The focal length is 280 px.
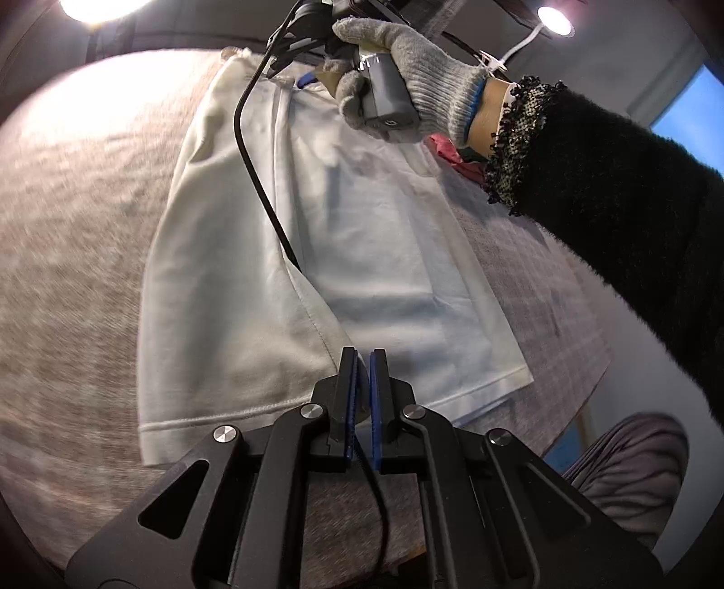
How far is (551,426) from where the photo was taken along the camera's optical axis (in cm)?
21.2

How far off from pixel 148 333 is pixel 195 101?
0.275m

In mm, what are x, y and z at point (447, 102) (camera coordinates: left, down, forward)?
(-70, -154, 186)

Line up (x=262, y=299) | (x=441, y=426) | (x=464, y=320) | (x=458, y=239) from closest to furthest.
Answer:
1. (x=441, y=426)
2. (x=262, y=299)
3. (x=464, y=320)
4. (x=458, y=239)

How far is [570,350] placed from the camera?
308 millimetres

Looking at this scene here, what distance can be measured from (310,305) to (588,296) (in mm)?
672

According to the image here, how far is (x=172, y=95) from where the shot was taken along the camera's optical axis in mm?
213

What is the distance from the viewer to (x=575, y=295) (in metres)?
0.438

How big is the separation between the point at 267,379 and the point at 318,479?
0.195ft

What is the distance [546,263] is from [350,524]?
0.483 m

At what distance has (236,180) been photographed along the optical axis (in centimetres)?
17.6

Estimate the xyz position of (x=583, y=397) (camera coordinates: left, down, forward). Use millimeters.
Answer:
(-306, 149, 274)

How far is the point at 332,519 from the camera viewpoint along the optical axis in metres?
0.106

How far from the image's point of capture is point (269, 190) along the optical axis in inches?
7.28

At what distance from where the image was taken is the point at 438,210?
0.283 m

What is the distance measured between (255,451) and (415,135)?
0.826ft

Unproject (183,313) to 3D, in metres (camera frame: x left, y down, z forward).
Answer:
(0.089, 0.012, 0.119)

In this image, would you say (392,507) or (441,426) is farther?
(392,507)

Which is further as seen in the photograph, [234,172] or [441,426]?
[234,172]

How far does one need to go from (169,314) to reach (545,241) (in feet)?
2.010

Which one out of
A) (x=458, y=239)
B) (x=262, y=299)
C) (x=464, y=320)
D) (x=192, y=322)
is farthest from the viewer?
(x=458, y=239)

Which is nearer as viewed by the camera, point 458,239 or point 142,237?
point 142,237

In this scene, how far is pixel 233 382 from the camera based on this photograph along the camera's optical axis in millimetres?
117
